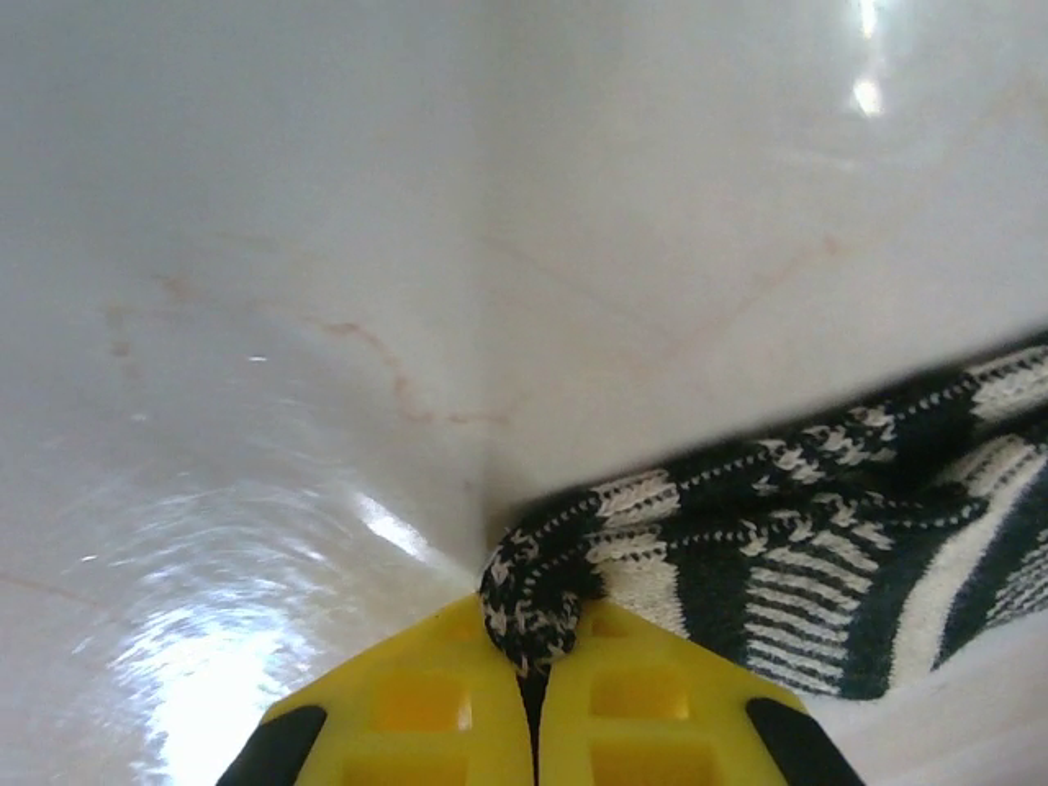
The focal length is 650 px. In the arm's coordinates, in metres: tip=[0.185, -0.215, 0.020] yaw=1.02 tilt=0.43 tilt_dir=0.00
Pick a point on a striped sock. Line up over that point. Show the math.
Striped sock: pixel (786, 557)
Where the gripper would land: (526, 598)
Gap right in the picture: about 0.033 m
Gap up in the picture: about 0.015 m
Picture right, in the arm's axes = (cos(yaw), sin(yaw)) = (cos(1.02), sin(1.02)) = (0.523, 0.852)
Picture up, in the arm's axes = (-sin(yaw), cos(yaw)) = (-0.852, 0.523)
Move = gap right * picture right + gap up * picture up = 0.033 * (0.523, 0.852) + 0.015 * (-0.852, 0.523) = (0.004, 0.036) m
Target = tip + move = (0.185, -0.215) + (0.004, 0.036) = (0.189, -0.179) m
Distance to move = sqrt(0.004^2 + 0.036^2) = 0.036 m
Lined up before the move (within 0.02 m)? 0.036 >= 0.02, so no
